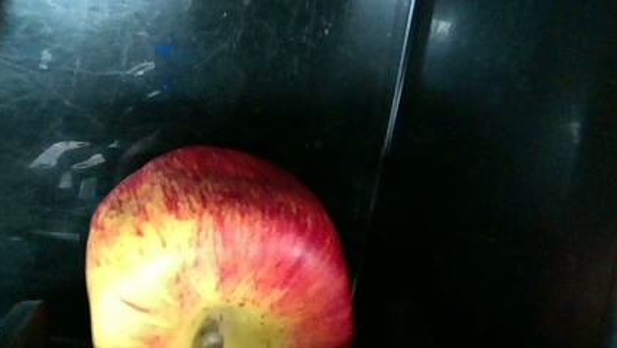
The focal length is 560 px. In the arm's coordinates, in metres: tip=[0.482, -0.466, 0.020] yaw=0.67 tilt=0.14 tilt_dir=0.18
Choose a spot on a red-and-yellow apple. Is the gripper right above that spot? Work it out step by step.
Red-and-yellow apple: at (220, 302)
Going straight down, the gripper lands at: (216, 311)
Offset right in the picture ≈ 0.000 m
Offset up in the picture ≈ 0.022 m
Picture right, in the arm's axes = (cos(yaw), sin(yaw)) = (cos(0.67), sin(0.67)) = (0.784, 0.621)
Picture up, in the arm's axes = (-sin(yaw), cos(yaw)) = (-0.621, 0.784)
Move = offset right × picture right + offset up × picture up = 0.000 × (0.784, 0.621) + 0.022 × (-0.621, 0.784) = (-0.014, 0.017) m
New position = tip + move = (0.482, -0.466) + (-0.014, 0.017) = (0.468, -0.449) m
Distance to move = √((-0.014)² + 0.017²) = 0.022 m
Lined up (within 0.02 m)? 0.022 ≥ 0.02, so no
